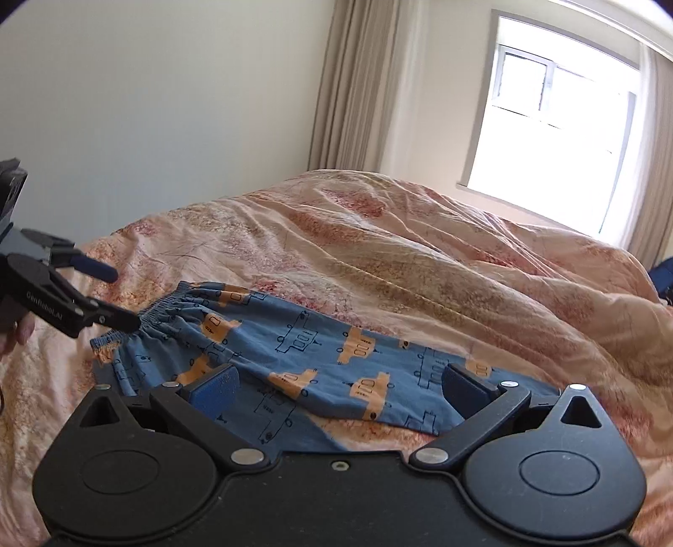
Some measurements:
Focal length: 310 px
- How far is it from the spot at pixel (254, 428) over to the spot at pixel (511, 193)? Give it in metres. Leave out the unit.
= 2.81
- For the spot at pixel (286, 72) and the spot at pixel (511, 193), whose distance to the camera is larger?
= spot at pixel (511, 193)
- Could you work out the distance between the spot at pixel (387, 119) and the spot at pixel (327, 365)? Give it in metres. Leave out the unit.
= 2.34
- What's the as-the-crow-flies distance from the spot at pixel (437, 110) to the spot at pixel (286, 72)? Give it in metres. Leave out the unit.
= 1.21
